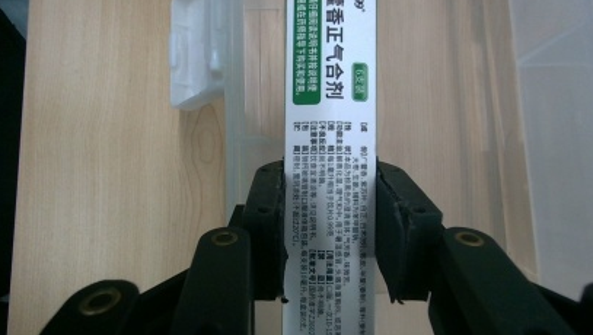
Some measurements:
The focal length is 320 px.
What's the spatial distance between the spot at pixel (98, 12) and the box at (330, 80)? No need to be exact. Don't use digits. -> Nine inches.
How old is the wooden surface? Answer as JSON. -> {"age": null, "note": "can't tell from the photo"}
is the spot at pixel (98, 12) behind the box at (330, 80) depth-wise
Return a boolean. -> True
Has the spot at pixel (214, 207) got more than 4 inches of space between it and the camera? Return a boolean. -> True
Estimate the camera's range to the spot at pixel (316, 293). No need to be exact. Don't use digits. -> Four inches.
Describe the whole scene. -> Two black gripper fingers reach in from the bottom and hold a long white box with green labels and Chinese print. Behind it are clear plastic container walls and a light wood-grain surface, with a white plastic piece at the upper left. A dark area shows along the left edge.
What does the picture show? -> A black gripper holds a white and green box with Chinese text above a light wooden surface.
